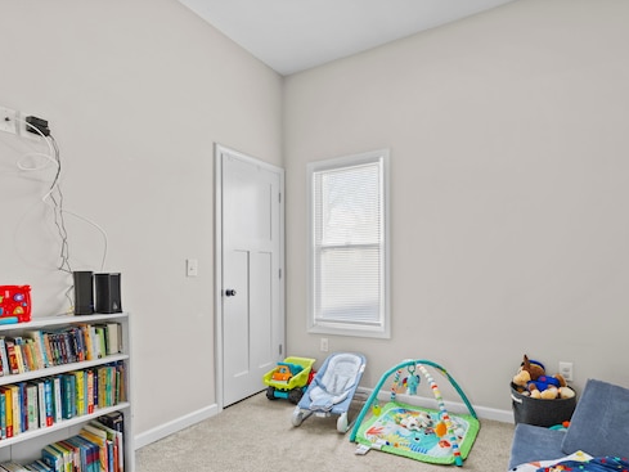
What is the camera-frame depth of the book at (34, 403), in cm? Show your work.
Edges: (32, 383), (33, 430)
Real span across the view ≈ 21.3 cm
Span in the image = √((33 − 32)² + (430 − 383)²) = 47 px
Focal length ≈ 370 px
Depth = focal length × real span ÷ span in the image = 370 × 21.3 ÷ 47 = 167.7 cm
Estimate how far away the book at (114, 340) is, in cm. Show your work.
Edges: (112, 323), (114, 354)
Real span across the view ≈ 16.8 cm
Span in the image = √((114 − 112)² + (354 − 323)²) = 31 px
Depth = focal length × real span ÷ span in the image = 370 × 16.8 ÷ 31 = 200.5 cm
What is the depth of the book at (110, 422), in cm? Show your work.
Edges: (97, 419), (124, 429)
Real span across the view ≈ 15.6 cm
Span in the image = √((124 − 97)² + (429 − 419)²) = 29 px
Depth = focal length × real span ÷ span in the image = 370 × 15.6 ÷ 29 = 199.0 cm
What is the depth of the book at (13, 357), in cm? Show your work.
Edges: (9, 337), (17, 373)
Real span across the view ≈ 16.4 cm
Span in the image = √((17 − 9)² + (373 − 337)²) = 37 px
Depth = focal length × real span ÷ span in the image = 370 × 16.4 ÷ 37 = 164.0 cm
